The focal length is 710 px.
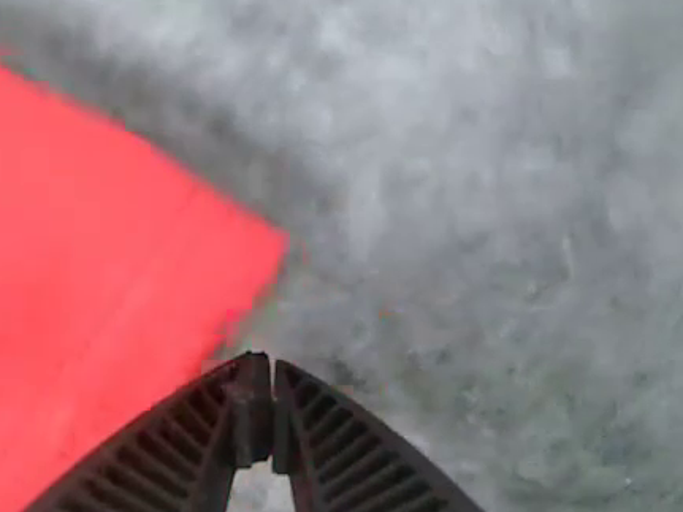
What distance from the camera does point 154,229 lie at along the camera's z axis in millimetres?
132

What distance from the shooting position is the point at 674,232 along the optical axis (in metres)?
0.155

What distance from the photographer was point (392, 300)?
0.147 meters

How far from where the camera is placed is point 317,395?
0.119 m

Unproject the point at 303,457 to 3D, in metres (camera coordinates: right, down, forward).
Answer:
(-0.006, 0.030, 0.106)

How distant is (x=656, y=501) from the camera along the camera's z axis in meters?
0.164

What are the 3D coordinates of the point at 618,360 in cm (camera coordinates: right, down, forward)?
(6.0, 2.3, 15.7)

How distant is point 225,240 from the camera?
13.4 cm

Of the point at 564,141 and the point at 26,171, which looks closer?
the point at 26,171

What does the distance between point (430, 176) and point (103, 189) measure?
0.063 meters

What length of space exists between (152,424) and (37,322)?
3.7 cm

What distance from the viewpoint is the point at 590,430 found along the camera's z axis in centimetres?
15.8

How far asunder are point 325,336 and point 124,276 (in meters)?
0.041

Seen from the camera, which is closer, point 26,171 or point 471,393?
point 26,171

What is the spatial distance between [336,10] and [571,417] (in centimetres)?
9.9

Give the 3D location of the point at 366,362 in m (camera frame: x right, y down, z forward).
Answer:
(0.005, 0.022, 0.147)

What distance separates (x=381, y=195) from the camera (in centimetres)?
14.3

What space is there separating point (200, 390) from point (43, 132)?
54 millimetres

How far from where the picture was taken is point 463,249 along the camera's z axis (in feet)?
0.485

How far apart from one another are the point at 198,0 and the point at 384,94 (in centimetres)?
3.9

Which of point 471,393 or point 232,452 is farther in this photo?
point 471,393
